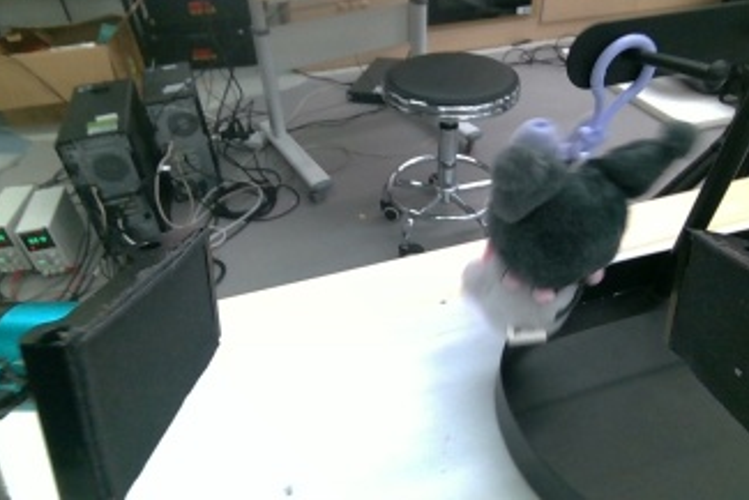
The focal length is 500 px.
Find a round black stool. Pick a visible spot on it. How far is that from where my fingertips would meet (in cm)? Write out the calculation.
Where the fingertips would meet: pixel (434, 256), depth ≈ 11.4 cm
Round black stool: pixel (455, 88), depth ≈ 108.6 cm
Forward = object depth - fingertip depth = 108.6 - 11.4 = 97.2 cm
Right of the fingertips ≈ 12.7 cm
Down from the fingertips ≈ -29.9 cm
Distance = √(forward² + right² + down²) = √(97.2² + 12.7² + (-29.9)²) = 102.5 cm
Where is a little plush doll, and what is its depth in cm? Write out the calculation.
Location: (558, 201)
Edges: (496, 162), (618, 246)
Span in the image = √((618 - 496)² + (246 - 162)²) = 148 px
True span ≈ 6.1 cm
Depth = focal length × true span / span in the image = 500 × 6.1 / 148 = 20.6 cm
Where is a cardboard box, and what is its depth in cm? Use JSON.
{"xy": [40, 61], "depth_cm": 190.7}
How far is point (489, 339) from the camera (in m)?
0.311
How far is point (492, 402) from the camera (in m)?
0.277
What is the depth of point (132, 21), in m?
2.261
